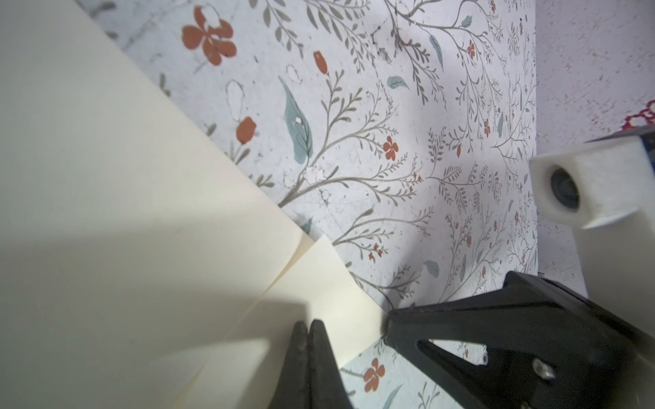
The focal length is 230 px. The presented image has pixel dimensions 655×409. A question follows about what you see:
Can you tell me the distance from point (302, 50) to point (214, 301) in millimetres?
99

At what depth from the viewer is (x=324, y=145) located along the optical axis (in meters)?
0.106

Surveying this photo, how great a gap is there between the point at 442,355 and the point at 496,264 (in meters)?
0.208

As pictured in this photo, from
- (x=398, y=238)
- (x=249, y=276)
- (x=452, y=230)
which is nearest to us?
(x=249, y=276)

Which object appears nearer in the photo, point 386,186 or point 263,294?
point 263,294

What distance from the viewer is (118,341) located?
0.207ft

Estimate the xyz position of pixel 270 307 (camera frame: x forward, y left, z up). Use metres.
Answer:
(0.090, 0.015, -0.038)

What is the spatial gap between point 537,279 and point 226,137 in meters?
0.190

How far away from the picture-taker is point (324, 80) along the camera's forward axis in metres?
0.106

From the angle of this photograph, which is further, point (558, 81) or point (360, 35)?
point (558, 81)

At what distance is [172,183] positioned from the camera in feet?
0.229

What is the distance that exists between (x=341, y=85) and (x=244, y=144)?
0.059m

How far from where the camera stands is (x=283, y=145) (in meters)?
0.093

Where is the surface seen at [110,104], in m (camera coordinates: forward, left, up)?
(0.061, 0.053, 0.024)

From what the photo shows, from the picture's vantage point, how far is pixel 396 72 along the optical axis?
0.140m

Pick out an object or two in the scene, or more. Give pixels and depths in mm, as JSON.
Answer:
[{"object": "counter", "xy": [390, 106], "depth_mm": 137}, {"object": "paper plane", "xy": [177, 248], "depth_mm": 71}]

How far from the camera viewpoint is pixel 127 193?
0.063 metres

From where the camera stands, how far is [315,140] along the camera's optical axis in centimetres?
10.3
